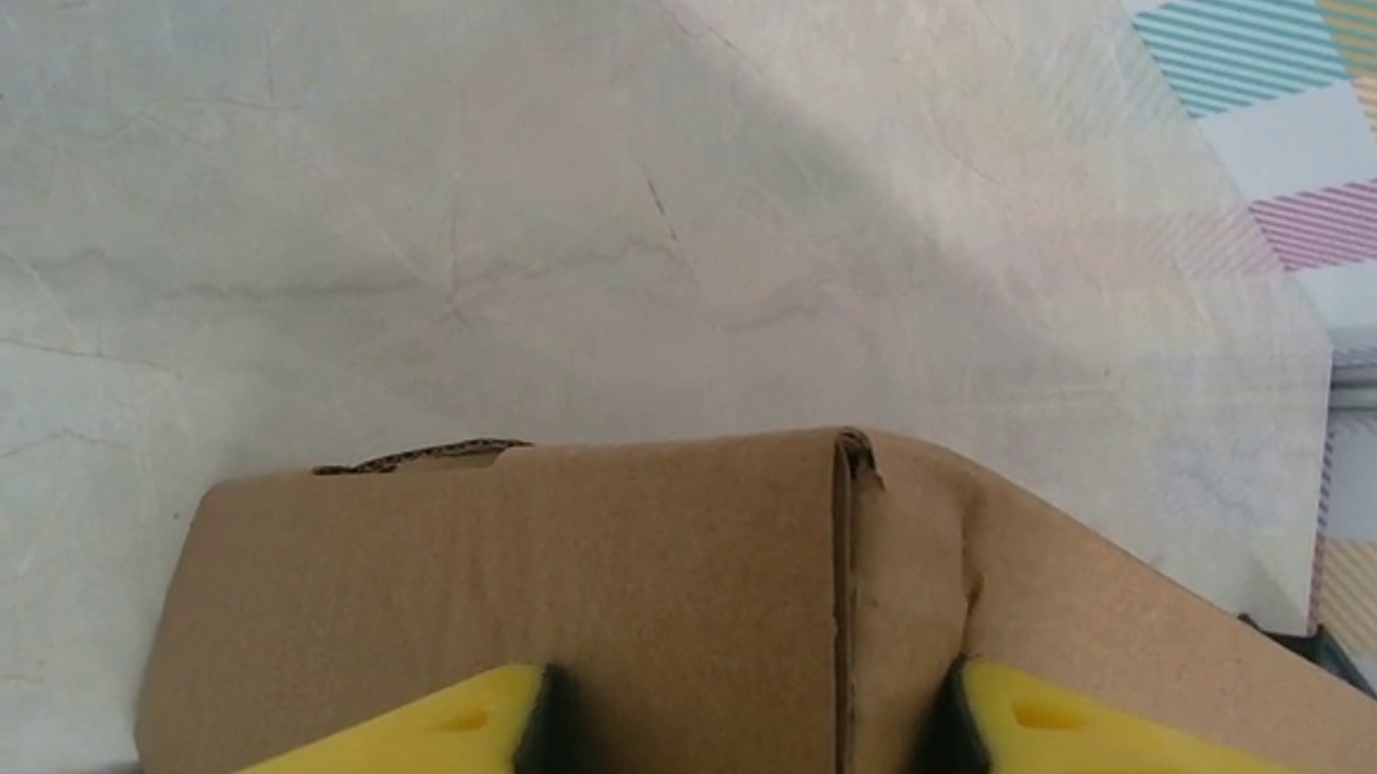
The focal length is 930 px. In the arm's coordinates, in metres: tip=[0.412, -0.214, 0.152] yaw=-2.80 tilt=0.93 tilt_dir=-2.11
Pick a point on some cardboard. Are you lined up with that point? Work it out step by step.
Cardboard: pixel (756, 605)
Going straight down, the gripper lands at: (747, 724)
Error right in the picture ~ -0.009 m
Error up in the picture ~ 0.014 m
Picture right, in the arm's axes = (cos(yaw), sin(yaw)) = (cos(-2.80), sin(-2.80)) = (-0.942, -0.335)
Picture up, in the arm's axes = (-sin(yaw), cos(yaw)) = (0.335, -0.942)
Move = error right * picture right + error up * picture up = -0.009 * (-0.942, -0.335) + 0.014 * (0.335, -0.942) = (0.013, -0.010) m
Target = tip + move = (0.412, -0.214) + (0.013, -0.010) = (0.425, -0.224) m
Length of the move = sqrt(0.013**2 + (-0.010)**2) = 0.016 m
Lined up (within 0.02 m)? 0.016 < 0.02, so yes
